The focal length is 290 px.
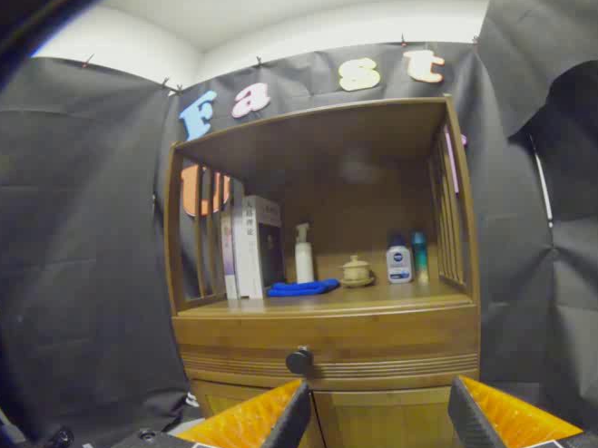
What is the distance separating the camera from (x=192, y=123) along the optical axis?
1451 mm

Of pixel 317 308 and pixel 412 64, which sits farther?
pixel 412 64

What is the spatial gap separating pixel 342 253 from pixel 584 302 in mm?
762

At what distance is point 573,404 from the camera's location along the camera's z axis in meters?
0.37

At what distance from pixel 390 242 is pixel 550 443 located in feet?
2.32

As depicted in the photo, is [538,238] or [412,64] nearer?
[538,238]

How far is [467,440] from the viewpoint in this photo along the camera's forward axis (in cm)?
7.3

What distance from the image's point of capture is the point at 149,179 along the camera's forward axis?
1.35 meters

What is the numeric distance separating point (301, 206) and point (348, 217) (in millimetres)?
141

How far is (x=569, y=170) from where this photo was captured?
620mm

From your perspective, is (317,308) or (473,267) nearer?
(473,267)

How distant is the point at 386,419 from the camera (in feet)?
1.16

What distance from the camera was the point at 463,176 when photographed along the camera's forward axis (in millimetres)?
378

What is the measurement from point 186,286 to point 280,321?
1076 millimetres

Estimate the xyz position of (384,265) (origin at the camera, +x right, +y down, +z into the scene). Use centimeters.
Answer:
(22.3, 12.4, 73.9)

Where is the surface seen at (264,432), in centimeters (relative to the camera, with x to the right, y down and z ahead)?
(-2.1, 8.9, 8.5)

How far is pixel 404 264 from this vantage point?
0.69 metres
